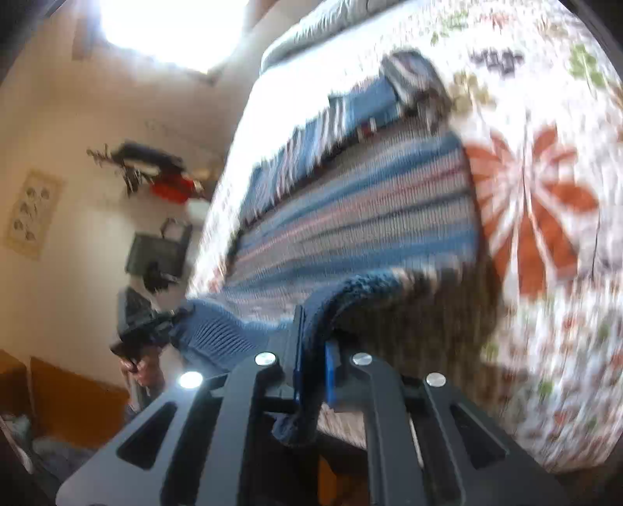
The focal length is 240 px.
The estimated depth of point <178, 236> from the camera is 2.23 m.
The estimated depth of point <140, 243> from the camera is 2.01 m.
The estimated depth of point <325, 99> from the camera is 0.47 m.
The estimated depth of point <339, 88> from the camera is 0.44 m.
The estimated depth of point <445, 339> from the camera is 0.17 m.
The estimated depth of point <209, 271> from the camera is 0.69 m.
